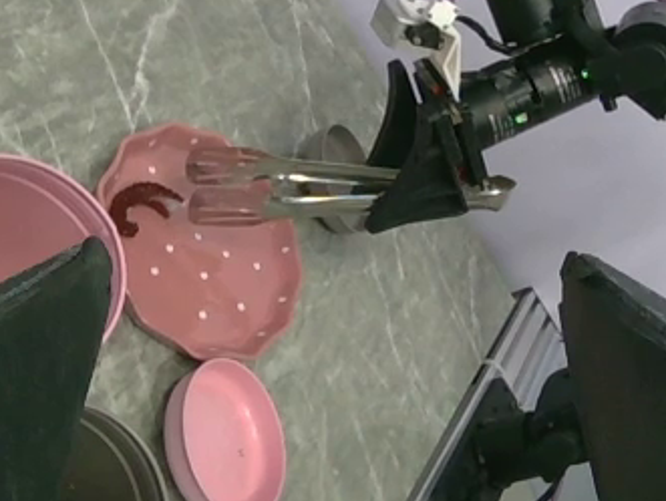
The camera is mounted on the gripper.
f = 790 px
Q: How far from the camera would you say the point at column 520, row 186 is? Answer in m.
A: roughly 0.99 m
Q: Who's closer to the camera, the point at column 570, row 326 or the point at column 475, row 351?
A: the point at column 570, row 326
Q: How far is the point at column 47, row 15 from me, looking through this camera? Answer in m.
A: roughly 0.61 m
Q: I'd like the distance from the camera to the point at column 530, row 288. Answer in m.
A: roughly 1.05 m
